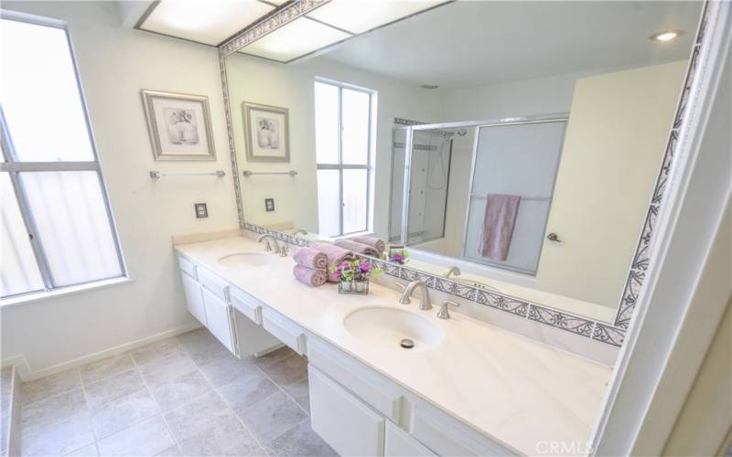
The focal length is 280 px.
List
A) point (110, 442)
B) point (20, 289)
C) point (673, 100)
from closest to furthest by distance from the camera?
point (673, 100)
point (110, 442)
point (20, 289)

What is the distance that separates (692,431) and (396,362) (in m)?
0.67

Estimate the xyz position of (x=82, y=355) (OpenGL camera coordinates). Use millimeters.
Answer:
(-2063, -923, -2020)

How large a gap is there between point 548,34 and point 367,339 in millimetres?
1370

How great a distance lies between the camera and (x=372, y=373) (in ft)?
3.06

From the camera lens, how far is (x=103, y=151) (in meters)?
1.87

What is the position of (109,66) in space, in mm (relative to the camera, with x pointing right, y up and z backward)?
(-1670, 1057, -1804)

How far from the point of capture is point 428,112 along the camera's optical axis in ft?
4.51

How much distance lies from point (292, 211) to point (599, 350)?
1.92 m

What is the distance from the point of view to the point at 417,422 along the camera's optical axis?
838mm

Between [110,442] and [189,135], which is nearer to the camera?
[110,442]

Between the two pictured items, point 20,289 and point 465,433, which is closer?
point 465,433

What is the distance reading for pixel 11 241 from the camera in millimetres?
1719

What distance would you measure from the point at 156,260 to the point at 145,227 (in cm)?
28

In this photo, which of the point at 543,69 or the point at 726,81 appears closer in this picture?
the point at 726,81

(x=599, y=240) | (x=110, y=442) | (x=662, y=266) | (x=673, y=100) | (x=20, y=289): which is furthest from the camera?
(x=20, y=289)

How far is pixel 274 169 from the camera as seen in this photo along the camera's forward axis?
7.38 feet

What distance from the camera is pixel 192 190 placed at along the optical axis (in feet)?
7.43

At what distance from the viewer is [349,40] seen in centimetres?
158

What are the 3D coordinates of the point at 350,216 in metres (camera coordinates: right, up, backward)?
(-0.10, 0.08, -1.86)

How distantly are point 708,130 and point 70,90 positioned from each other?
9.35ft

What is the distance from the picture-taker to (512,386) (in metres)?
0.83

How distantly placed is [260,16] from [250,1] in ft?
0.59
